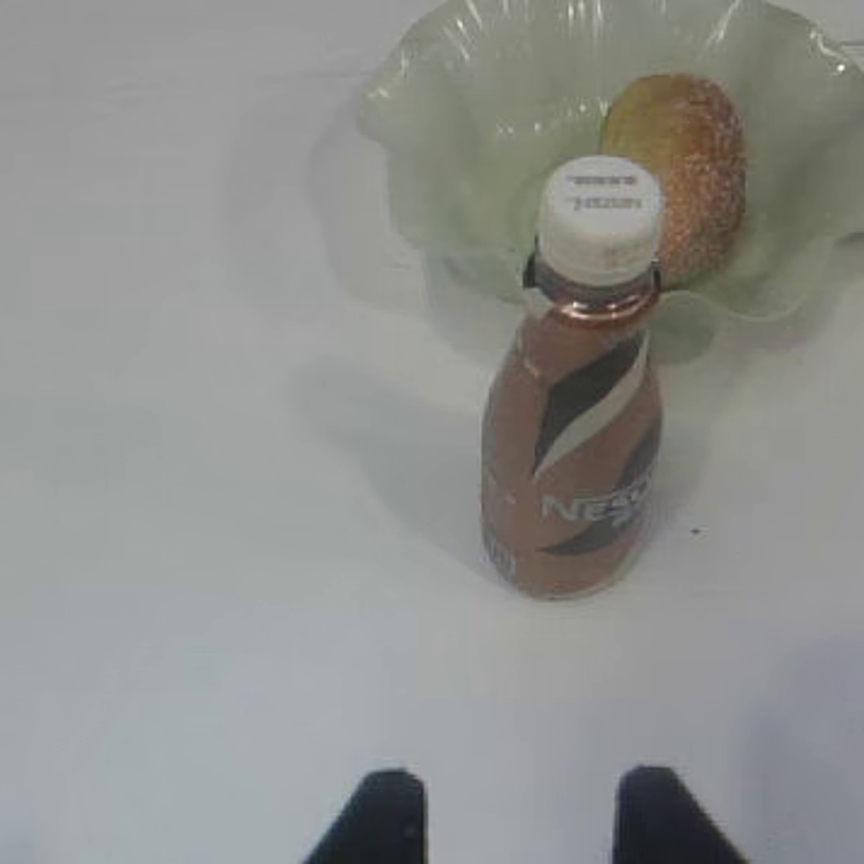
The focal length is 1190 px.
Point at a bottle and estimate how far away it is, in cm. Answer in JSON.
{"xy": [574, 412], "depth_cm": 34.6}
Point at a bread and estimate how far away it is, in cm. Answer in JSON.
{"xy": [676, 127], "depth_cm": 47.8}
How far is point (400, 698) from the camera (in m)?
0.405
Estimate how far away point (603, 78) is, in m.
0.549
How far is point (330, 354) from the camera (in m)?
0.489
